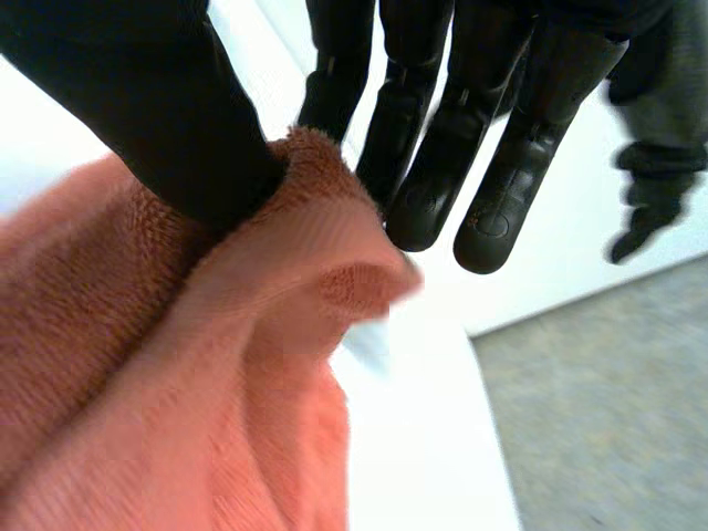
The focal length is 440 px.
**Question:** Is pixel (428, 461) nearer the camera than pixel (565, 231) is?
(a) Yes
(b) No
**Answer:** a

**Question:** Is pixel (695, 258) nearer the camera than pixel (367, 410) is?
(a) No
(b) Yes
**Answer:** a

**Question:** Is pixel (584, 237) nearer the camera than pixel (449, 461) is?
(a) Yes
(b) No
**Answer:** b

**Question:** Give the depth of pixel (534, 279) relative to the camera.
(a) 780 millimeters
(b) 1133 millimeters
**Answer:** a

